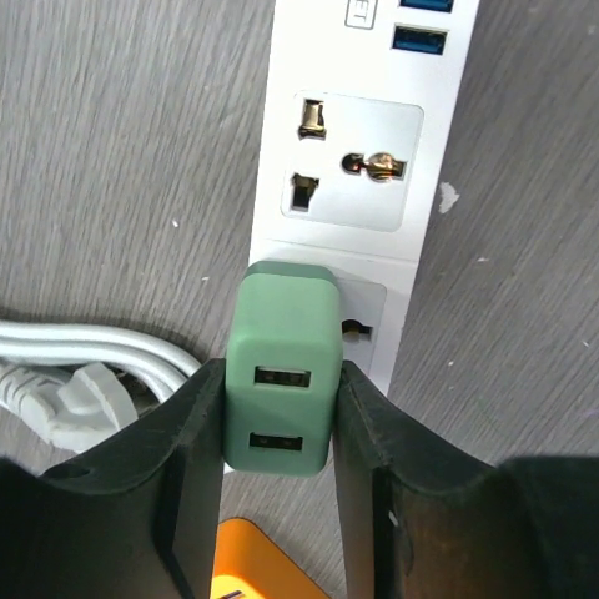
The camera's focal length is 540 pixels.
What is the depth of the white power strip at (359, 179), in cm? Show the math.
Real span ≈ 4.8 cm
Edge pixels: (260, 157), (433, 196)
Span in the image = √((433 − 260)² + (196 − 157)²) = 177 px
Distance = focal length × real span ÷ span in the image = 540 × 4.8 ÷ 177 = 14.6 cm
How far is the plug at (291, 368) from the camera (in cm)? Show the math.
Real span ≈ 2.5 cm
Edge pixels: (226, 362), (338, 374)
Span in the image = √((338 − 226)² + (374 − 362)²) = 113 px
Distance = focal length × real span ÷ span in the image = 540 × 2.5 ÷ 113 = 11.9 cm
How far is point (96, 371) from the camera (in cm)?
20.9
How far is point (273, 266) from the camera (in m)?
0.15
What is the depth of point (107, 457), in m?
0.08
